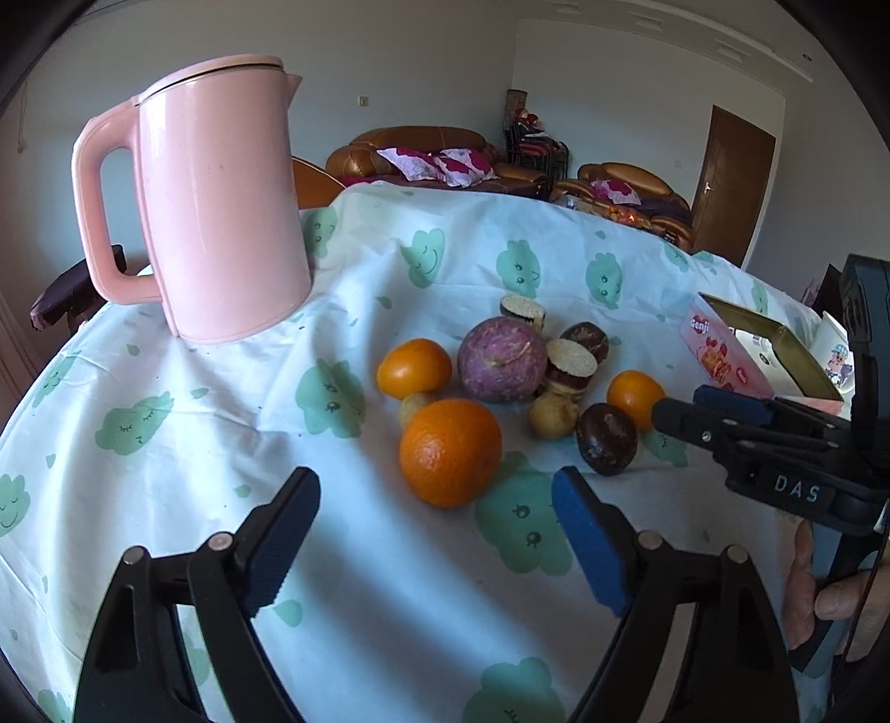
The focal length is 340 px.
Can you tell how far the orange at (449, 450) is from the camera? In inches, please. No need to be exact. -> 5 in.
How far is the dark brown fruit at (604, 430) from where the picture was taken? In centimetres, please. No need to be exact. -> 16 cm.
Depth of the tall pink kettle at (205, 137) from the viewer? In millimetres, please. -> 140 mm.
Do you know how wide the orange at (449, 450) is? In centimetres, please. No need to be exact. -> 4 cm.
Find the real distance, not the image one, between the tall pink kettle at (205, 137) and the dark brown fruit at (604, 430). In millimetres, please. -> 299 mm.
